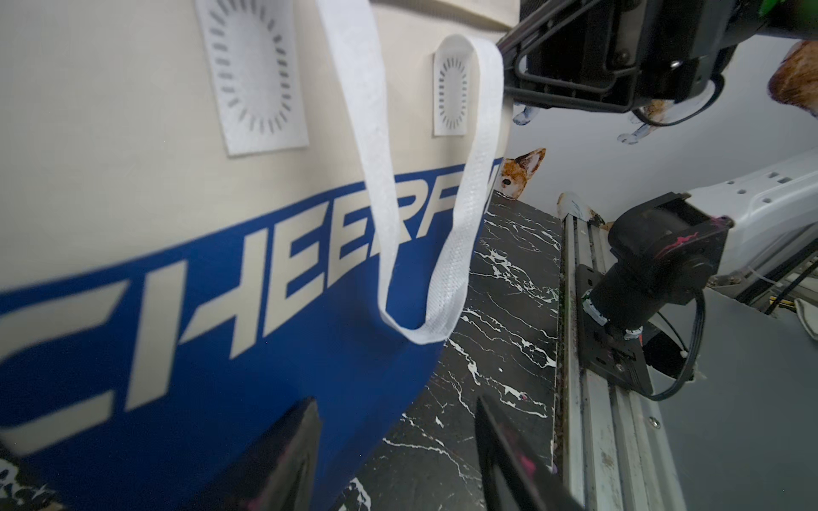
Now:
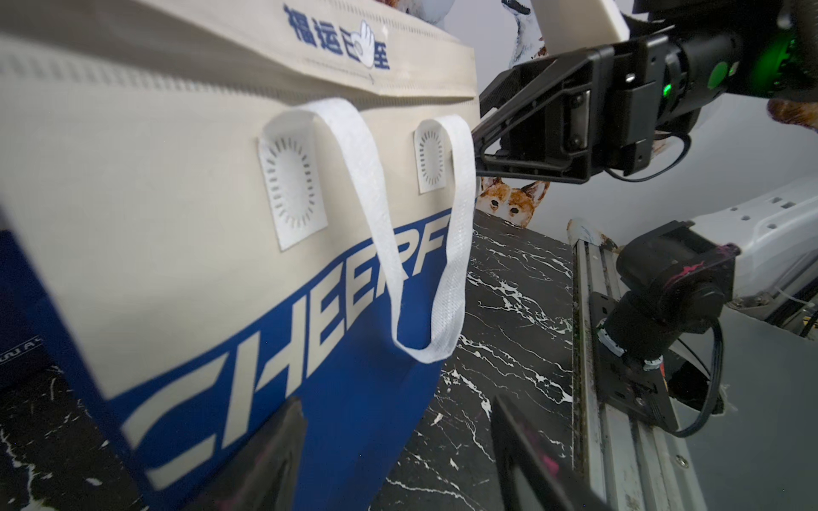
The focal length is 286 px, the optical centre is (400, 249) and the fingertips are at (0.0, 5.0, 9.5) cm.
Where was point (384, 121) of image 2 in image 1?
[398, 27]
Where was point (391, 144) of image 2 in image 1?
[404, 62]
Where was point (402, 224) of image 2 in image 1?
[407, 171]
